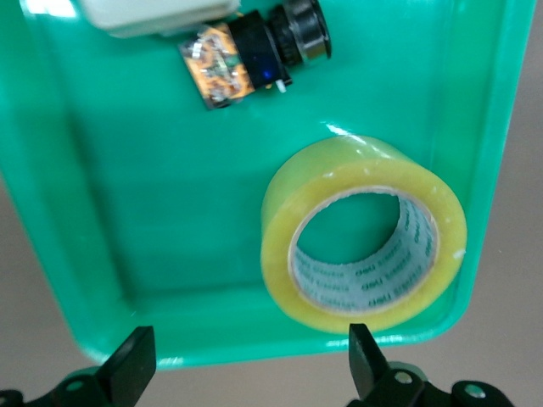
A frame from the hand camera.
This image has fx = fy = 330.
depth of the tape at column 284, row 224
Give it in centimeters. 16.5 centimeters
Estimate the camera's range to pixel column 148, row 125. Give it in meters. 0.187 meters
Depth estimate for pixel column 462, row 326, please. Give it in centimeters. 26.7 centimeters
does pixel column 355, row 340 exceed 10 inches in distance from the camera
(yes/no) no
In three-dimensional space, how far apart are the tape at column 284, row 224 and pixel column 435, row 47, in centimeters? 12.7 centimeters
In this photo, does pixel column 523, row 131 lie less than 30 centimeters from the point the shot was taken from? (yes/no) yes
